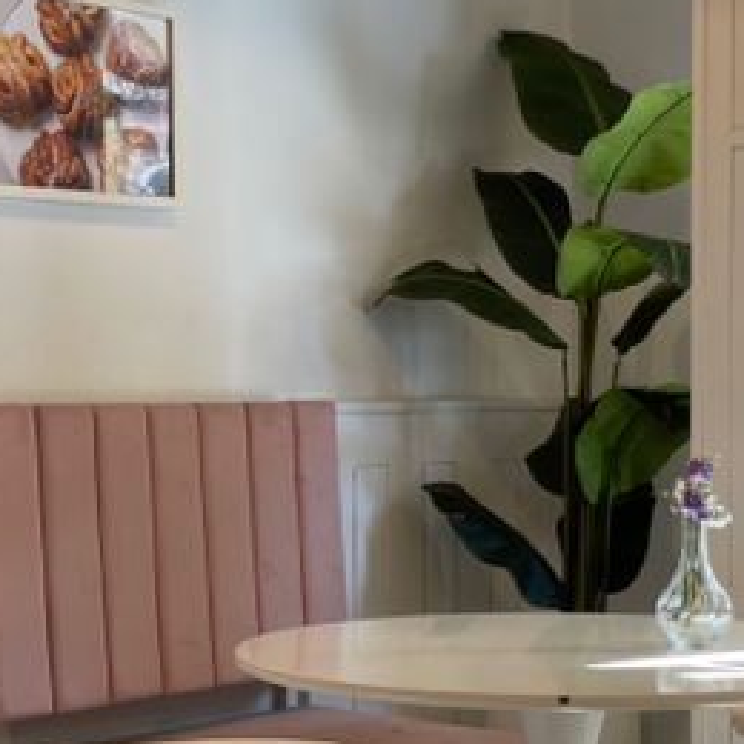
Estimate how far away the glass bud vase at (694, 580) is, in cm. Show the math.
Edge pixels: (684, 512), (684, 649)
True span ≈ 18.6 cm
Span in the image = 649 - 512 = 137 px
Focal length ≈ 2070 px
Depth = focal length * true span / span in the image = 2070 * 18.6 / 137 = 281.0 cm
